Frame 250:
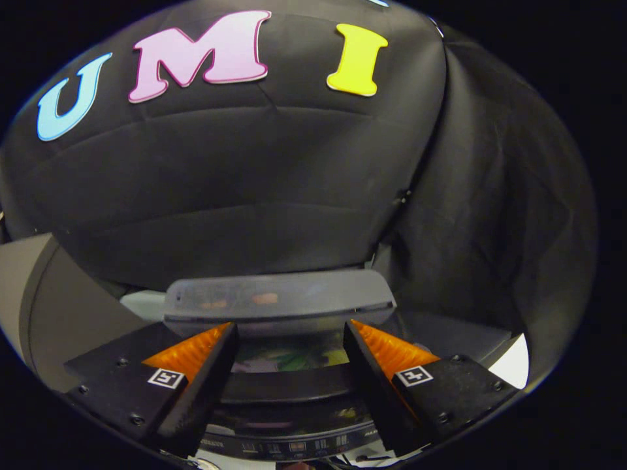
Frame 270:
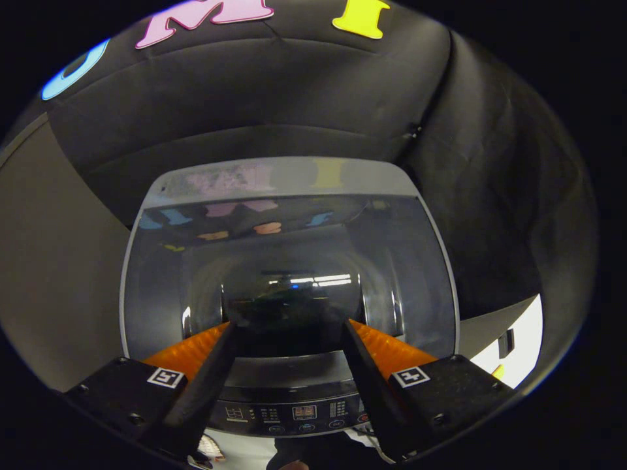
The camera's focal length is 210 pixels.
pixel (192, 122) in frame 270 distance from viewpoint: 43 centimetres
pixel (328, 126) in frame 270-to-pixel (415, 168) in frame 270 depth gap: 12 centimetres
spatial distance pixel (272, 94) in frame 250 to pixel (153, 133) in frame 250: 31 centimetres
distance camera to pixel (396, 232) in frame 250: 83 centimetres
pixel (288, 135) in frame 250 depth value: 50 centimetres
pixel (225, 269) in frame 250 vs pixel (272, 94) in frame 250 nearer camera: pixel (272, 94) in frame 250
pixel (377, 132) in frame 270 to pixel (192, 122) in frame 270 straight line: 58 centimetres
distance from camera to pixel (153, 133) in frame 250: 36 centimetres
